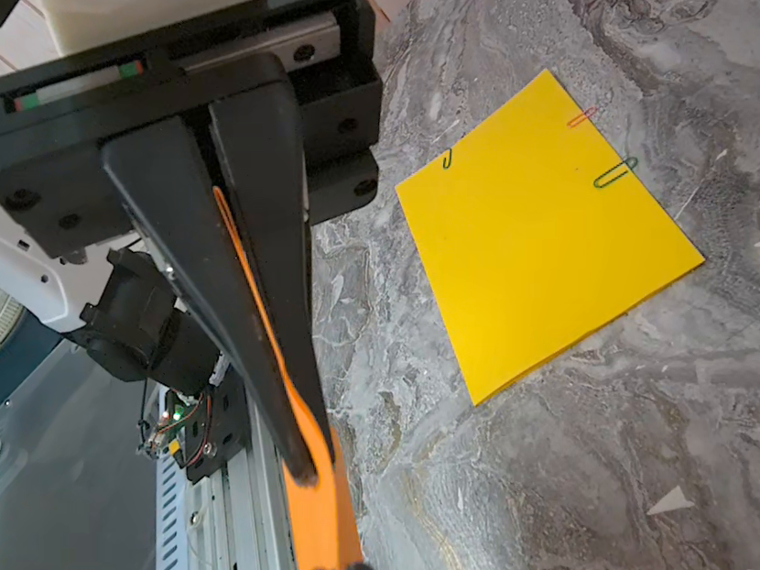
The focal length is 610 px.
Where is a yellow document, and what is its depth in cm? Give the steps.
Pixel: (548, 240)
Edges: (432, 288), (629, 163)
Span in the image = sqrt((629 - 432)^2 + (288 - 163)^2) = 233 px
Actual span ≈ 15.3 cm
Depth = focal length * actual span / span in the image = 610 * 15.3 / 233 = 40.1 cm
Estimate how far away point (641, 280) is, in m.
0.346
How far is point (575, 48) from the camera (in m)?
0.474
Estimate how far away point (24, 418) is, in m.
0.850
